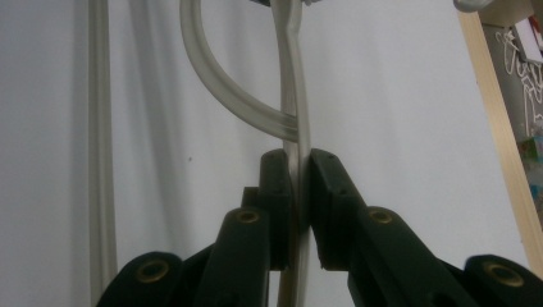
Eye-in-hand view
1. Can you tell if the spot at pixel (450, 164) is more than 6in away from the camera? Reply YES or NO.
YES
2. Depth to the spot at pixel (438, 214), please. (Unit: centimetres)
28.1cm
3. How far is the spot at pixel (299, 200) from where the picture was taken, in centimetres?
9.0cm
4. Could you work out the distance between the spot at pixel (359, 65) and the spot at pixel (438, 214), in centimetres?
17.0cm
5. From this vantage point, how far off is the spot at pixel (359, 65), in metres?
0.274m
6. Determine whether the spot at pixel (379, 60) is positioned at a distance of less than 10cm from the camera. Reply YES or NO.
NO
